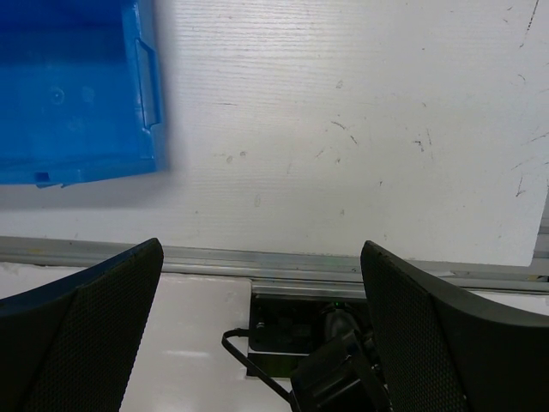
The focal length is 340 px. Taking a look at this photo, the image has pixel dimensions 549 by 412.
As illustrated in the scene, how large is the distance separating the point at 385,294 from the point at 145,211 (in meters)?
0.309

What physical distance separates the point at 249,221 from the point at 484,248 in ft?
0.858

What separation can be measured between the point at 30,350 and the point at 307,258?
1.042ft

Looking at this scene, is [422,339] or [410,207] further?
[410,207]

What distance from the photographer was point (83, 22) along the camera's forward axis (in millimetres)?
308

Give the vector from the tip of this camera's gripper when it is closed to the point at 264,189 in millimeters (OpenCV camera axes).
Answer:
(-4, -40, 208)

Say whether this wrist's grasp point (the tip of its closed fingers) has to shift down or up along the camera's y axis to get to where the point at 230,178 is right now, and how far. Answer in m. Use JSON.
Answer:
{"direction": "up", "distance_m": 0.050}

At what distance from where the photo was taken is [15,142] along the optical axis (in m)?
0.348

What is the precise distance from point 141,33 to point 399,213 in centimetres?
30.0

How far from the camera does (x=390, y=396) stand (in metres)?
0.110

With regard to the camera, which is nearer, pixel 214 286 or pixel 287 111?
pixel 287 111

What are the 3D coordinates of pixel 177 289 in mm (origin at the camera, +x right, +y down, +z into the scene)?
(-110, 89, 381)

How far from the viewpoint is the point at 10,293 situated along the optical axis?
1.268 feet

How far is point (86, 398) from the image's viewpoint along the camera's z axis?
9.2cm

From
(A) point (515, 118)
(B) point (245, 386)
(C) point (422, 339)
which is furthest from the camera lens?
(B) point (245, 386)

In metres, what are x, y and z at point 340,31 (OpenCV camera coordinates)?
(0.063, -0.174, 0.322)

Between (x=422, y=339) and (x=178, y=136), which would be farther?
(x=178, y=136)

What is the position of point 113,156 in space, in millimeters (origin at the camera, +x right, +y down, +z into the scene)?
(-168, -57, 348)

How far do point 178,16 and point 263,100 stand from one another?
11.3cm

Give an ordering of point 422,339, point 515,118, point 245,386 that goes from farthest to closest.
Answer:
point 245,386 > point 515,118 > point 422,339

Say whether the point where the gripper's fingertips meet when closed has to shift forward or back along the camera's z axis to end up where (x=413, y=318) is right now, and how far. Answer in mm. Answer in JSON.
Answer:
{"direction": "back", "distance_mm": 58}

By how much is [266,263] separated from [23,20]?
32.6cm

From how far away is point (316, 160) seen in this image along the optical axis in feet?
1.148

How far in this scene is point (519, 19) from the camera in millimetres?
317

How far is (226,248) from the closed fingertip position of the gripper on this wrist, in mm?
230

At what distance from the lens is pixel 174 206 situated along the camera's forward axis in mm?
363

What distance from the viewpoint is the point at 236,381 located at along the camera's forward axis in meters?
0.408
